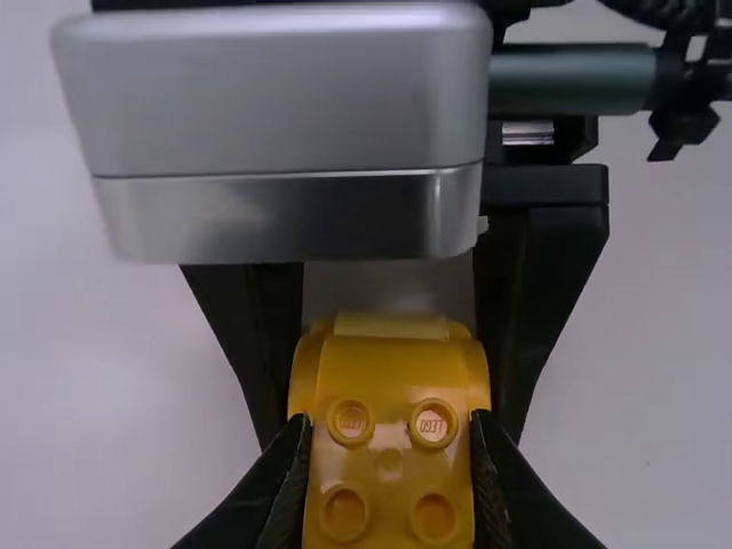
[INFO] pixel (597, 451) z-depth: 14.3 cm.
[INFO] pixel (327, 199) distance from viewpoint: 6.2 cm.
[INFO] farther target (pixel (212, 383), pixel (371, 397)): Pixel (212, 383).
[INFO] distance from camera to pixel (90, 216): 18.8 cm.
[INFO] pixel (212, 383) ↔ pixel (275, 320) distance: 5.4 cm.
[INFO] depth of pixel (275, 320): 11.7 cm.
